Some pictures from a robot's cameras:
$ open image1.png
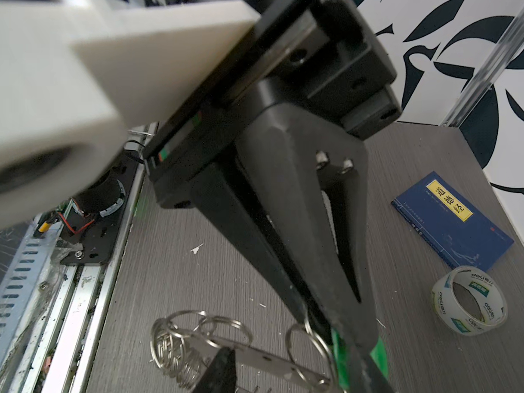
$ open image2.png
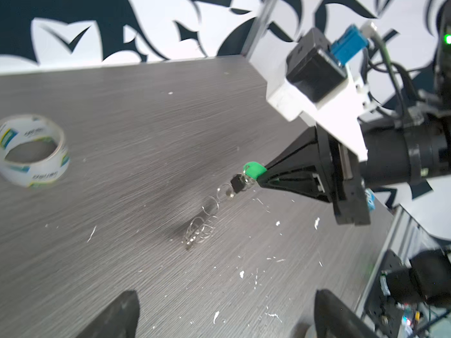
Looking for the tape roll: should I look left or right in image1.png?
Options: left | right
right
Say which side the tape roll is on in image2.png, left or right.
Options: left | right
left
